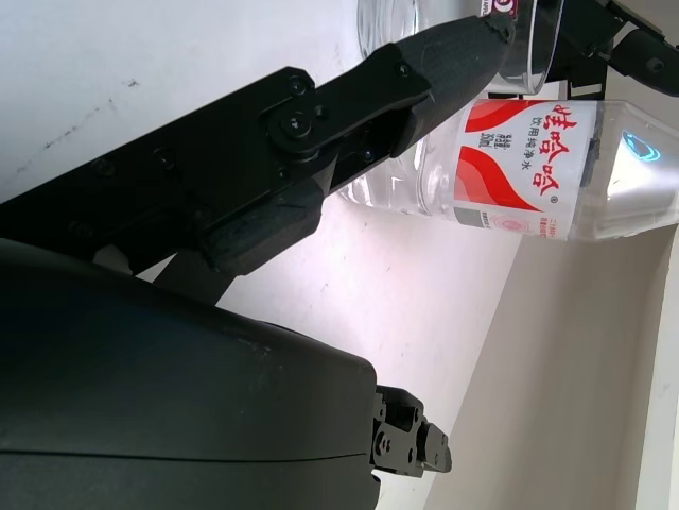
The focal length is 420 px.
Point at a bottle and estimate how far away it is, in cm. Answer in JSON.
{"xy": [586, 170], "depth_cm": 14.5}
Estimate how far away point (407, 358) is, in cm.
40.3
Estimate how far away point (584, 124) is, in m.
0.15
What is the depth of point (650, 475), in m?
0.72
